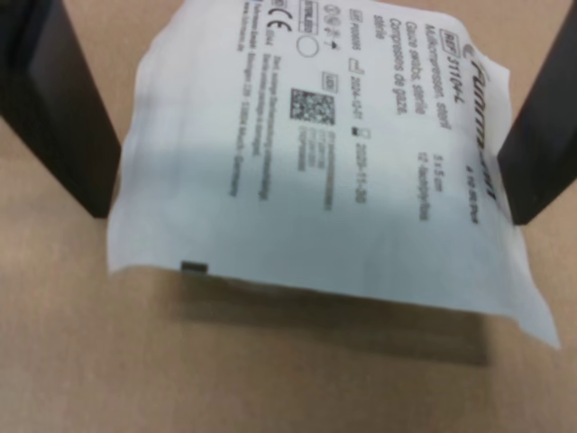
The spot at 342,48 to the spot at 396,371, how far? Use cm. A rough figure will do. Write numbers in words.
seven centimetres
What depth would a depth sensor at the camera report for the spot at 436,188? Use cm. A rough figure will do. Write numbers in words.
eleven centimetres
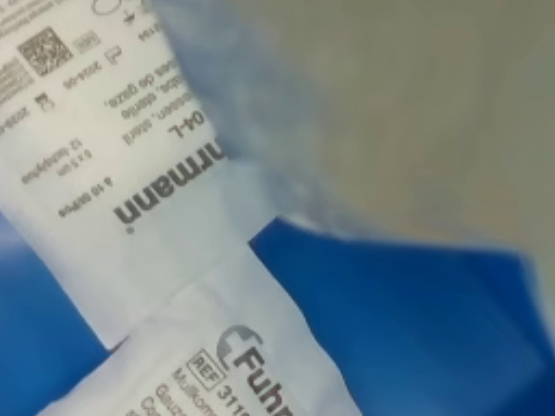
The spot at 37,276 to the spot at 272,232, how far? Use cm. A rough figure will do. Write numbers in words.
five centimetres
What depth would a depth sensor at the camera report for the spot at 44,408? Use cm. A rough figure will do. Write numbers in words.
twenty-nine centimetres
